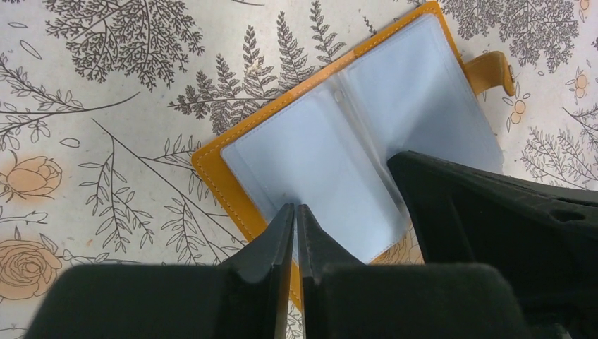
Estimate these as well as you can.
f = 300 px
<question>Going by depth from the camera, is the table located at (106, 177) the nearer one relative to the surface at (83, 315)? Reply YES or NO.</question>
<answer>NO</answer>
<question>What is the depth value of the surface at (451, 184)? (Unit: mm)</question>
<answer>approximately 139 millimetres</answer>
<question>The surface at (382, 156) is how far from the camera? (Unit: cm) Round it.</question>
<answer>approximately 17 centimetres</answer>
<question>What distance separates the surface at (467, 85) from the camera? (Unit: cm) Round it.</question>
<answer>approximately 17 centimetres</answer>
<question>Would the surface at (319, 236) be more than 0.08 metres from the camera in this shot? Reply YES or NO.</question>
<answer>YES</answer>
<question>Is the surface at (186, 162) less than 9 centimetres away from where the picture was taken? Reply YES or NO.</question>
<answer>NO</answer>
